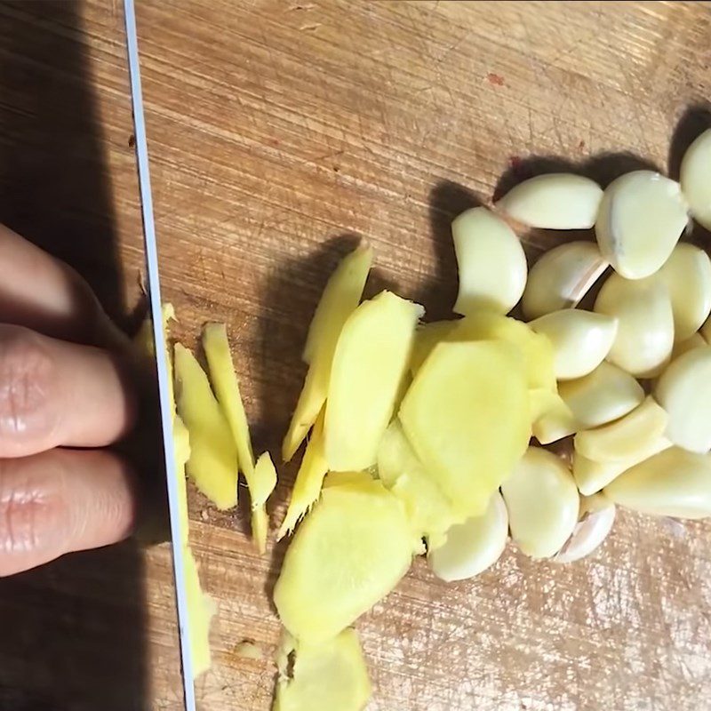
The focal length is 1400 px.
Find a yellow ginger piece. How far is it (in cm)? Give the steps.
Position in the image: (240, 428)
Opposite edges: (210, 323), (265, 549)
Apparent size = sqrt((265 - 210)^2 + (549 - 323)^2) = 233 px
Real size ≈ 4.3 cm
Depth = focal length * real size / apparent size = 1400 * 4.3 / 233 = 25.8 cm
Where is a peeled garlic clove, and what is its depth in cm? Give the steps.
Position in the image: (540, 503)
Opposite edges: (539, 447), (542, 557)
Apparent size = sqrt((542 - 539)^2 + (557 - 447)^2) = 110 px
Real size ≈ 2.1 cm
Depth = focal length * real size / apparent size = 1400 * 2.1 / 110 = 26.7 cm
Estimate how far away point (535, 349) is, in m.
0.26
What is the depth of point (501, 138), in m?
0.27
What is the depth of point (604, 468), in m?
0.26
